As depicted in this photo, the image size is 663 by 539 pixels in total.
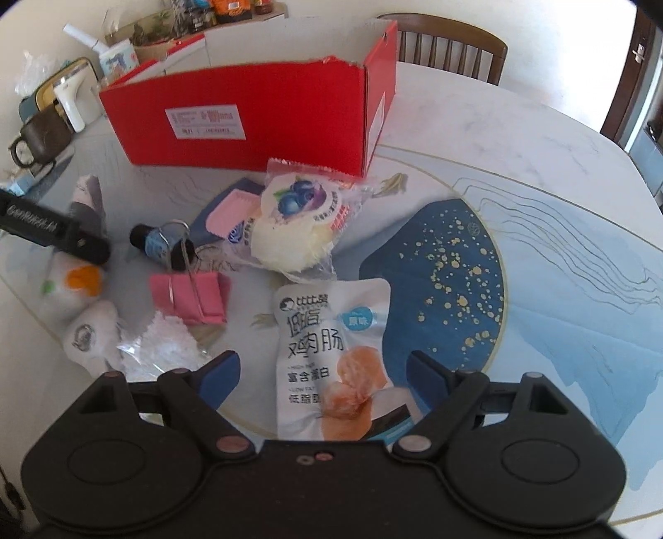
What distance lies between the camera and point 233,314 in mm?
184

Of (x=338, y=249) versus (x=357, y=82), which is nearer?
(x=357, y=82)

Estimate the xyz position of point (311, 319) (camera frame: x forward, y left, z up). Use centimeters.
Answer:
(17.2, 0.7, -2.1)

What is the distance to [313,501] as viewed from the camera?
0.138 ft

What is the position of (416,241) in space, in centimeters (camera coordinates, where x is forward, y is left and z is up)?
(20.7, -6.4, 2.8)

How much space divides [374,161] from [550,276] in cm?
17.6

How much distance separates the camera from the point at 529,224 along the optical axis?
212 mm

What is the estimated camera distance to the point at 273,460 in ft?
0.170

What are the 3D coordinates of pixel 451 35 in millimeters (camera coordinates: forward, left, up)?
(680, -403, 785)

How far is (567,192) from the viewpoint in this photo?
234mm

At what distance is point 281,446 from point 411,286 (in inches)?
5.92

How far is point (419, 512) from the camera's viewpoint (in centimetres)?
3.8

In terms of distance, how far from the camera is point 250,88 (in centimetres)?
18.1

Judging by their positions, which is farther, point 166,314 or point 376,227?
point 376,227

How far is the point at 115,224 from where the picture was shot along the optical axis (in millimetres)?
243

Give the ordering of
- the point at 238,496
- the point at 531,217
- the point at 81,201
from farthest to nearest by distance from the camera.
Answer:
the point at 531,217 → the point at 81,201 → the point at 238,496

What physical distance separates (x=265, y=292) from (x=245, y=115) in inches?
5.33

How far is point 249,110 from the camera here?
0.653 ft

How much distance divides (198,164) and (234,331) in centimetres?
18.3

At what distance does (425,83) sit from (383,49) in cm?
20.9

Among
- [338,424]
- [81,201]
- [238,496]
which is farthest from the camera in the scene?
[81,201]

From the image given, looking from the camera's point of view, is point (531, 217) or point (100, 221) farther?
point (531, 217)

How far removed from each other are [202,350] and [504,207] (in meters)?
0.250
